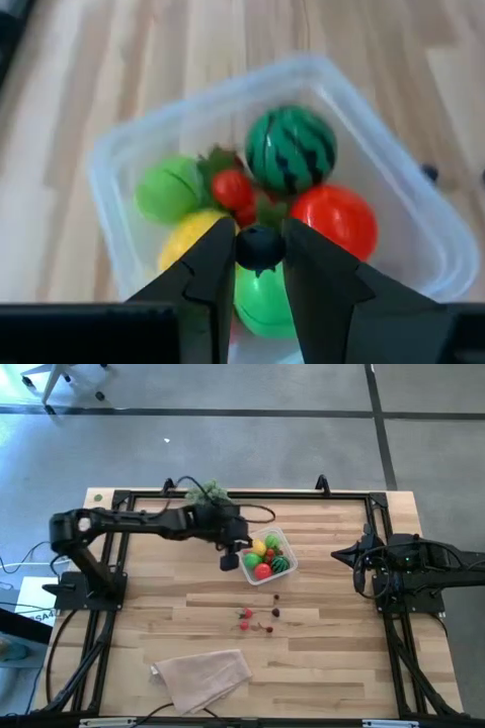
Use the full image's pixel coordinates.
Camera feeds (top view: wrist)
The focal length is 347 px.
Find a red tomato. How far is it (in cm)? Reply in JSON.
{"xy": [334, 220], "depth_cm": 20.1}
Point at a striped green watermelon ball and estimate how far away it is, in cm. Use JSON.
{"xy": [291, 150], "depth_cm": 21.2}
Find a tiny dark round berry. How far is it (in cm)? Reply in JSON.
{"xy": [260, 246], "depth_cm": 10.2}
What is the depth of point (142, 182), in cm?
22.8
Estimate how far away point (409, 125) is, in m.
0.280
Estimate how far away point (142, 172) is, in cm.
28.4
